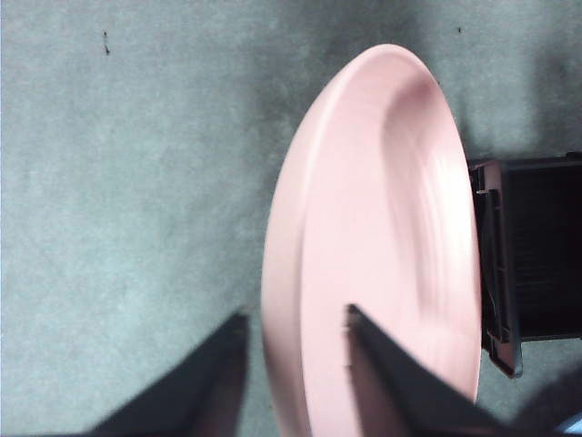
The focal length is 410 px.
Estimate the depth separation of the surface at (300, 37) relative to the pink plate seen at (382, 228). Round it. Tell me briefly. The surface at (300, 37) sits 6 centimetres further back.
Estimate the depth separation of the surface at (79, 393) relative to the surface at (339, 92). Round it. Tell me briefly. The surface at (79, 393) sits 15 centimetres further back.
Give me the depth of the surface at (497, 144). Round it. Tell me briefly. 27 centimetres from the camera.
